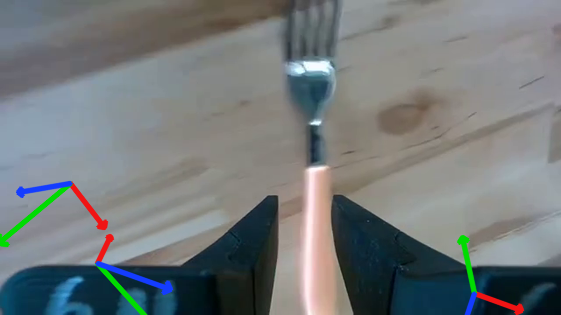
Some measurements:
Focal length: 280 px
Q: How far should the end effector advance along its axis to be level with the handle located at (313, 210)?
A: Around 4.1 centimetres to go.
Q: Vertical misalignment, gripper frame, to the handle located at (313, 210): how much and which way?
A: About 2.4 centimetres down.
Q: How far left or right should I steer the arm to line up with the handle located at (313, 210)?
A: Something like 0.7 centimetres right.
